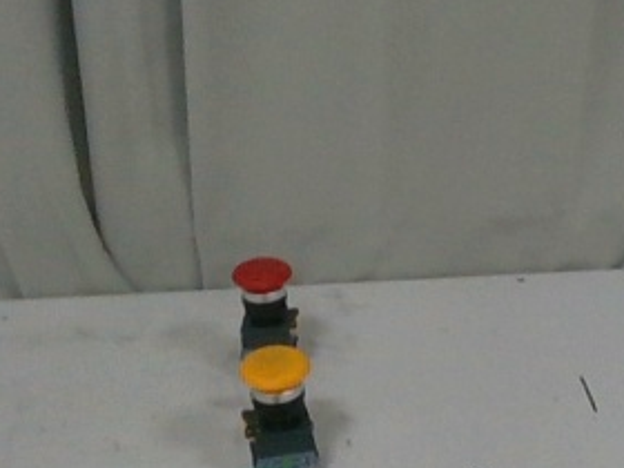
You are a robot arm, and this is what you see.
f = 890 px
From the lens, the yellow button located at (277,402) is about 46.6 centimetres away.
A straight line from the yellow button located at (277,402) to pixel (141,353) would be 19.0 centimetres long.
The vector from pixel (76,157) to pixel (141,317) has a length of 12.6 centimetres.
